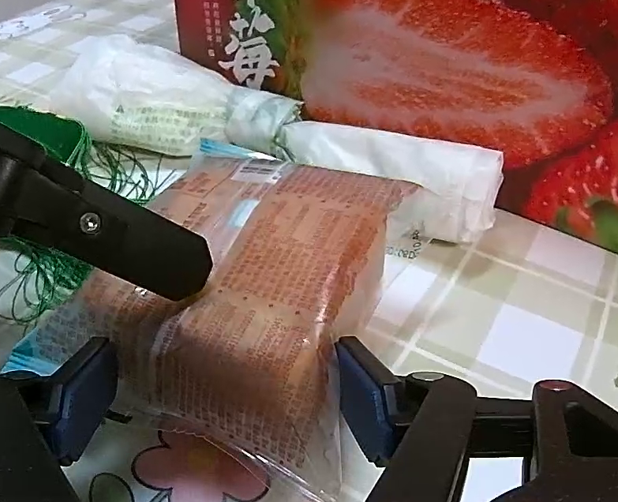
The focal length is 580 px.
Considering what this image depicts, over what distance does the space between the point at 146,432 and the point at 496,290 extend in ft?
0.489

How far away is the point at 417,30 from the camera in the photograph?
253 millimetres

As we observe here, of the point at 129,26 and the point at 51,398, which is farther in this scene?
the point at 129,26

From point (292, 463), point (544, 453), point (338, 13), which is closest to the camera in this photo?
point (544, 453)

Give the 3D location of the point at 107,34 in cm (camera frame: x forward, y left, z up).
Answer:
(48.5, 17.8, 19.6)

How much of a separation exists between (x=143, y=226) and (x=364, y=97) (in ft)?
0.643

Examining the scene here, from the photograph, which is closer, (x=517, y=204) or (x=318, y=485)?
(x=318, y=485)

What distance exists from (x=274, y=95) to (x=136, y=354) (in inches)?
7.91

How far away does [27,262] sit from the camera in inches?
9.88

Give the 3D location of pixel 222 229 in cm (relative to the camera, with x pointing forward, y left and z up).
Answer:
(15.7, 2.3, 0.6)

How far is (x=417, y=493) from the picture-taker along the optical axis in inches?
2.59

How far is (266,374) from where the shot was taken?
12.8 centimetres

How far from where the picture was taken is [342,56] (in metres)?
0.285

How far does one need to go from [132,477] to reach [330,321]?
3.54 inches

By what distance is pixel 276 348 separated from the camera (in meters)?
0.130

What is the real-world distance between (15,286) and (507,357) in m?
0.208

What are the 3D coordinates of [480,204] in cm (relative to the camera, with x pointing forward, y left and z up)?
(23.7, -7.1, 1.8)

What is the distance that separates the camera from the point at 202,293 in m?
0.142

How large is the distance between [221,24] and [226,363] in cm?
24.4

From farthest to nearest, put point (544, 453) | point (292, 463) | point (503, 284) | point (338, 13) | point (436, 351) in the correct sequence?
point (338, 13) > point (503, 284) > point (436, 351) > point (292, 463) > point (544, 453)

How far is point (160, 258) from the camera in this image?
0.410 ft

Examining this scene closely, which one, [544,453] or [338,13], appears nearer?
[544,453]

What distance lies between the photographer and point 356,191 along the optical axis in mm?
164
